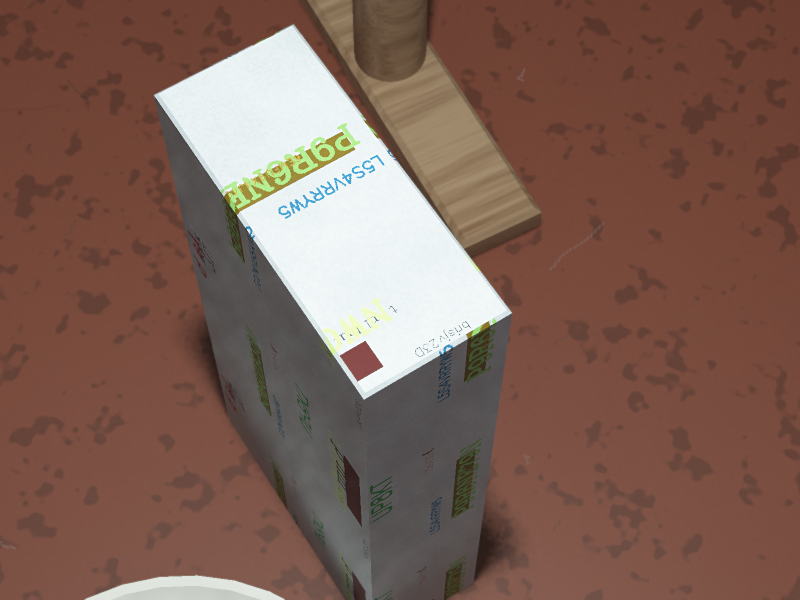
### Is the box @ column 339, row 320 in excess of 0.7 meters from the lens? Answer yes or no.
no

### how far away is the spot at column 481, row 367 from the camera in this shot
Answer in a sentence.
From the viewpoint of this photo, the spot at column 481, row 367 is 0.340 meters away.

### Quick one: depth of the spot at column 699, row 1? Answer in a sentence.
The distance from the camera to the spot at column 699, row 1 is 0.586 meters.

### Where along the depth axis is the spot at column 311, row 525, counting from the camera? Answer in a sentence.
The depth at the spot at column 311, row 525 is 0.465 meters.

